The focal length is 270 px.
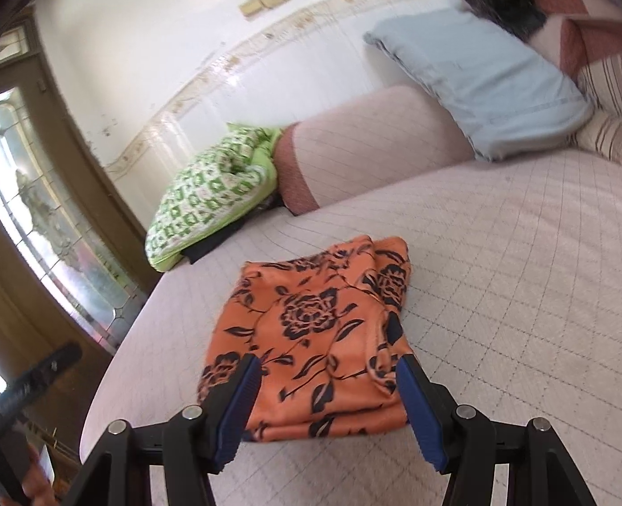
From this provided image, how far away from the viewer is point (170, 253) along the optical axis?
80.7cm

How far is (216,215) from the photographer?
0.72 meters

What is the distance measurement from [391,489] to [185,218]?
0.78 m

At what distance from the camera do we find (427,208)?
48.3 centimetres

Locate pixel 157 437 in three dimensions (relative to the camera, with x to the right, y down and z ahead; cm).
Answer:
(-5.1, 5.7, 6.2)

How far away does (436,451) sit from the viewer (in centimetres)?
5.9

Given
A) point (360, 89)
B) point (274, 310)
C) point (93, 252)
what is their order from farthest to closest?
point (93, 252) > point (360, 89) > point (274, 310)

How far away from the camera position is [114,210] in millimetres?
1095

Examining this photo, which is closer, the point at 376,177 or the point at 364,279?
the point at 364,279

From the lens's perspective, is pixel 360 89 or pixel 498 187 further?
pixel 360 89

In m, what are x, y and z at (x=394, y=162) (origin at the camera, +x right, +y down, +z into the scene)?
(0.205, -0.231, 0.632)

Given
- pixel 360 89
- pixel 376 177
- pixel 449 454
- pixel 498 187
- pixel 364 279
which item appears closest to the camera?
pixel 449 454

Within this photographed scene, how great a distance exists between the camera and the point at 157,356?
20.48 inches

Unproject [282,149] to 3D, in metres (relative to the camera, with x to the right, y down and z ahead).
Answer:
(-0.085, -0.308, 0.763)

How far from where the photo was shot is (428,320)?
29.0 cm

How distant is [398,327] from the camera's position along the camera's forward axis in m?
0.23

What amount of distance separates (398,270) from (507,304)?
141 mm

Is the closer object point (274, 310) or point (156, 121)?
point (274, 310)

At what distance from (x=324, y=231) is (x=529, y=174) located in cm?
46.7

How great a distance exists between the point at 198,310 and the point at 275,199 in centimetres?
41.9

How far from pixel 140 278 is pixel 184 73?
3.156 ft

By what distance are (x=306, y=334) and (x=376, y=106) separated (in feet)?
2.03

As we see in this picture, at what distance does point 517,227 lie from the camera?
33.1cm
